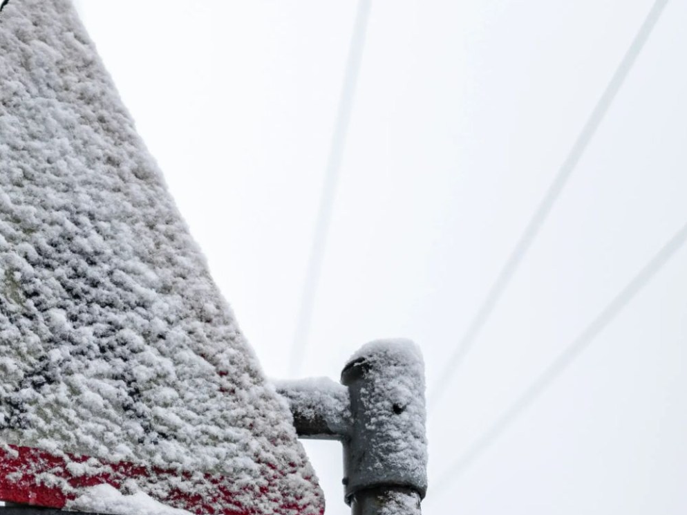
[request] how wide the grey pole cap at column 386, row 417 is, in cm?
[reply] 7.9 centimetres
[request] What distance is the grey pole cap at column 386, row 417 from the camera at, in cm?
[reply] 194.3 centimetres
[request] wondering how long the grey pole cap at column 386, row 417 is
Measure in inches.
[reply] 6.2 inches
